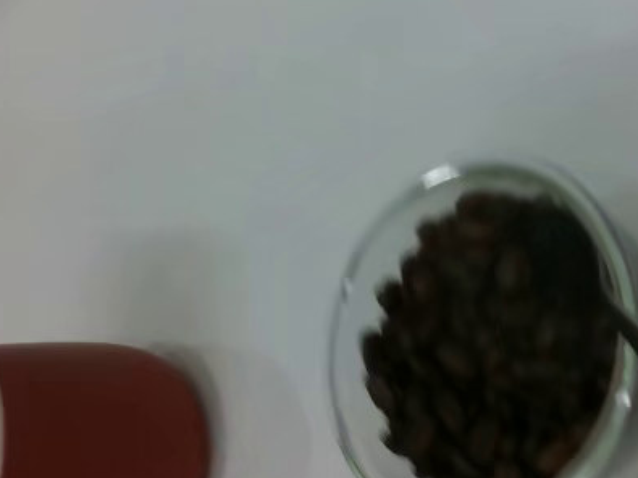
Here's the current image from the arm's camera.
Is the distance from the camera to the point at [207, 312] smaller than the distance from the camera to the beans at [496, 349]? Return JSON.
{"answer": false}
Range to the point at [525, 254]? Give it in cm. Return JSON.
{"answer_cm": 22.6}
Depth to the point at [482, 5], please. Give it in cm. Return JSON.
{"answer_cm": 34.1}
